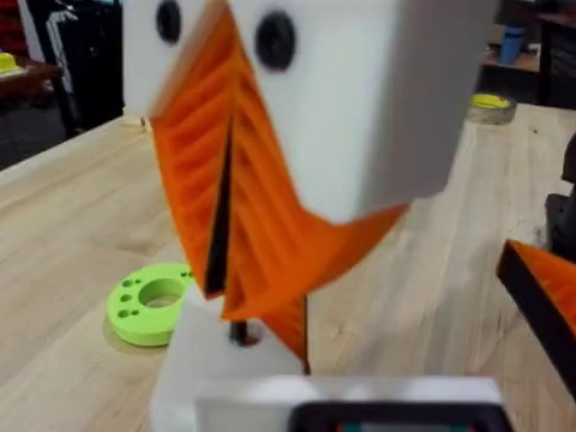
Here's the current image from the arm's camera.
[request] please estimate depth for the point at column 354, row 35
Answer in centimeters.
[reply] 6.5 centimeters
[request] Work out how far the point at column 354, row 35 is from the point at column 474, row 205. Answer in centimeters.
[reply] 52.3 centimeters
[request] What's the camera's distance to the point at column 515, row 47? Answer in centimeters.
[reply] 204.2 centimeters
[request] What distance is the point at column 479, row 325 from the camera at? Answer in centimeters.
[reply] 37.2 centimeters
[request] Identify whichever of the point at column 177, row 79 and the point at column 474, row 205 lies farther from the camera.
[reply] the point at column 474, row 205
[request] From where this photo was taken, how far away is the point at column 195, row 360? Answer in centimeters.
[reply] 12.1 centimeters
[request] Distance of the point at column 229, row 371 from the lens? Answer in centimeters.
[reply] 11.9 centimeters
